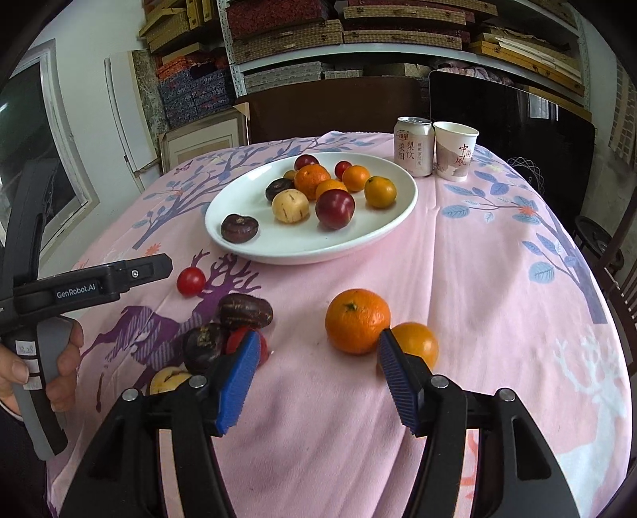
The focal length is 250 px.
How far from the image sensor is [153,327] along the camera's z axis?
203 millimetres

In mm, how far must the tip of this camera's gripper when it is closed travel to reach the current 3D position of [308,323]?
61

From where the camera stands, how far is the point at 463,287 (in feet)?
0.614

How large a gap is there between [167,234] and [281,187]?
7.57 inches

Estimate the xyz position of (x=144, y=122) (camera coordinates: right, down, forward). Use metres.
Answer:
(-1.082, -0.917, 1.000)

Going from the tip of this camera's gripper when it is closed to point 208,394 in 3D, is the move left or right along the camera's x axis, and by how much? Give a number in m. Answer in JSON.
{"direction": "left", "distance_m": 0.040}

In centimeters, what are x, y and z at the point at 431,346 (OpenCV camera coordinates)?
(6.6, 4.5, 13.2)

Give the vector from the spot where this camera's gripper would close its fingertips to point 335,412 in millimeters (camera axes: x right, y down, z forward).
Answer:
(9, 53, 9)

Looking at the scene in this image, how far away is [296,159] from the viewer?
1.216 ft

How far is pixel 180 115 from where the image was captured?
1.127 meters

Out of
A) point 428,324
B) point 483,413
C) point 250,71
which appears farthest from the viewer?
point 250,71

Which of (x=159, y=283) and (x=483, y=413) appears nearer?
(x=483, y=413)

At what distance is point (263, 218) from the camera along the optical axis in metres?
0.295

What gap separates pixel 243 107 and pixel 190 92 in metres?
0.477

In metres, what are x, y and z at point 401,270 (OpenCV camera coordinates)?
(0.074, -0.001, 0.215)

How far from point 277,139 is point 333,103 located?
33.3cm

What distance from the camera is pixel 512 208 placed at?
24.4cm

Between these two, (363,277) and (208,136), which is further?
(208,136)

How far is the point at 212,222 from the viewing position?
263mm

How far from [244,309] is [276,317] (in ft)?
0.131

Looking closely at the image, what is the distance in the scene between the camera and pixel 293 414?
140mm

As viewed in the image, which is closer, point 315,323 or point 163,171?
point 315,323

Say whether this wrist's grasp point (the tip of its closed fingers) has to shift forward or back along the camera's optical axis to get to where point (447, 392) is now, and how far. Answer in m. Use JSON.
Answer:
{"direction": "back", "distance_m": 0.062}

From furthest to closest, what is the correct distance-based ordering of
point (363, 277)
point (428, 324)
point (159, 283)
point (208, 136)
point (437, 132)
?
point (208, 136), point (437, 132), point (159, 283), point (363, 277), point (428, 324)

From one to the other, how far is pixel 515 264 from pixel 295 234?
0.769 ft

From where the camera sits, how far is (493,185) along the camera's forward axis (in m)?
0.293

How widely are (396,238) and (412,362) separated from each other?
17.8 centimetres
